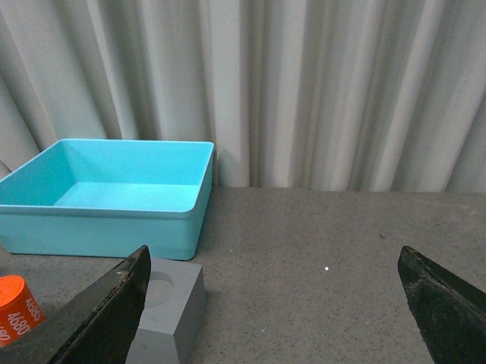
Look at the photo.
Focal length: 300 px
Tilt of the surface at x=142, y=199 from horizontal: 0 degrees
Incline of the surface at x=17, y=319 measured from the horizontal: 89 degrees
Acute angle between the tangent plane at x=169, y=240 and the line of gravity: 5 degrees
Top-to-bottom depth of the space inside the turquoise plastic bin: 9.6 cm
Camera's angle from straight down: 60 degrees
